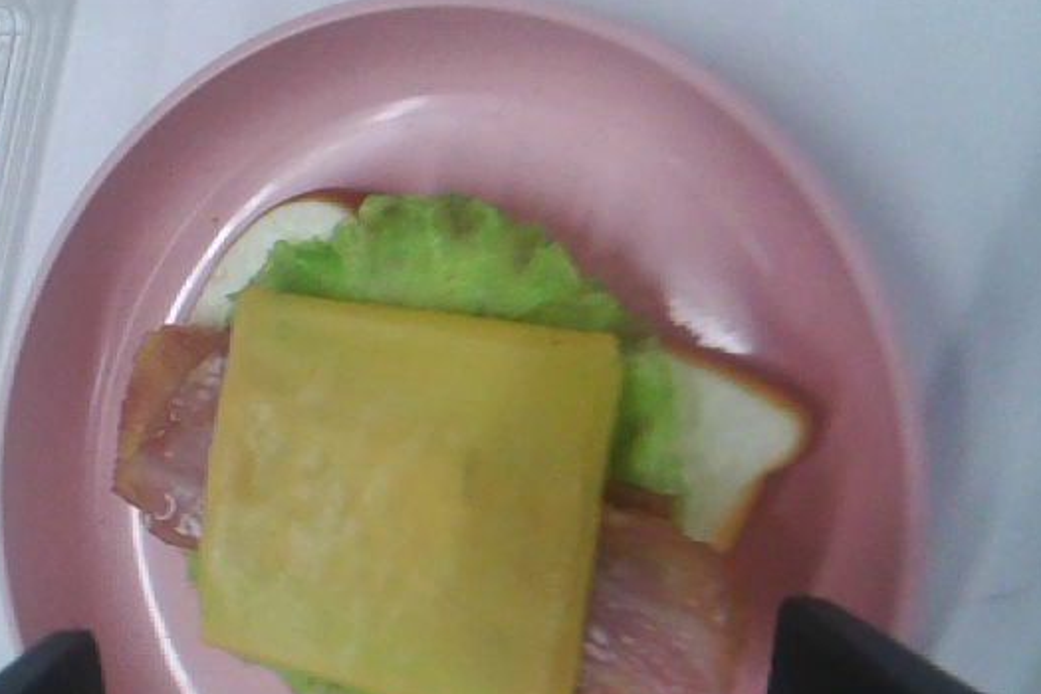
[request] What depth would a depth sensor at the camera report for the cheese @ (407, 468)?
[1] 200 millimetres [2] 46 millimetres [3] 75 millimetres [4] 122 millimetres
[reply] 1
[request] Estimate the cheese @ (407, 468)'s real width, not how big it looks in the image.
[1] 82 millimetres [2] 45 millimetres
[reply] 1
